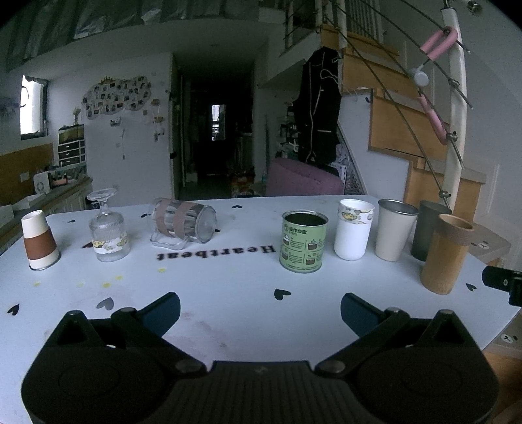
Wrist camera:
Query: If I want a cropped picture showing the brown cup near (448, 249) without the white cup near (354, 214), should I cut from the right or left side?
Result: left
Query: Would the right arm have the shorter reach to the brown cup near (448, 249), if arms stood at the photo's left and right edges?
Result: yes
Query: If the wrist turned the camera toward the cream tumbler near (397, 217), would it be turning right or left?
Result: right
